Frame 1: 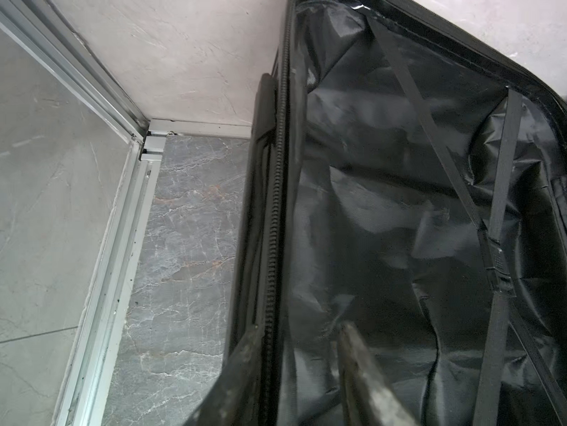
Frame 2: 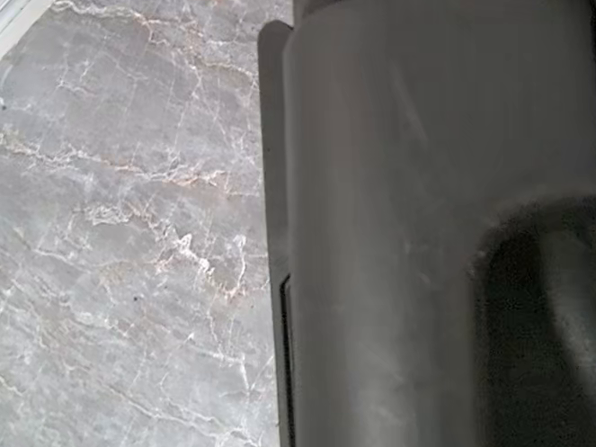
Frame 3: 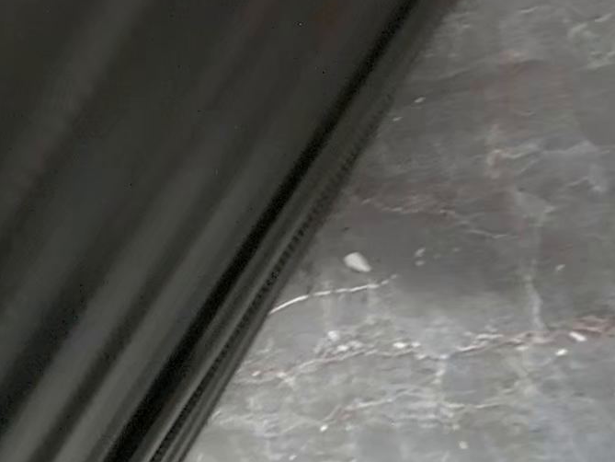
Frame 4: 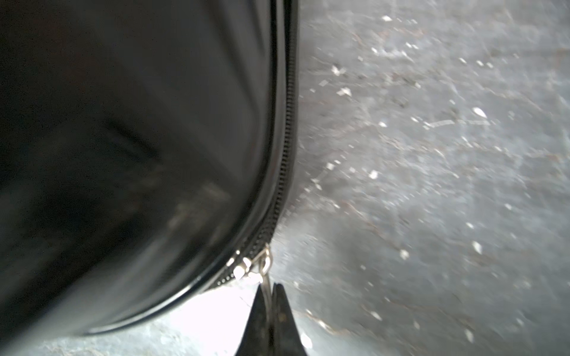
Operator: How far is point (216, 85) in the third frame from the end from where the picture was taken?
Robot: Around 0.315m
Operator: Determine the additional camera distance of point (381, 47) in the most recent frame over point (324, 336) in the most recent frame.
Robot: Around 0.050m
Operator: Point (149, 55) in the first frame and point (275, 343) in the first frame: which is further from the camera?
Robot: Point (149, 55) in the first frame
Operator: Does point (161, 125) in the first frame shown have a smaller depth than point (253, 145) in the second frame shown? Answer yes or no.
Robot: No
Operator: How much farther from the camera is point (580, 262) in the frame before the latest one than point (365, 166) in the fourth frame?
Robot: 0.061m
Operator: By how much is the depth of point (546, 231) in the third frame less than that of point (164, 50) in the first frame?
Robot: 0.043m
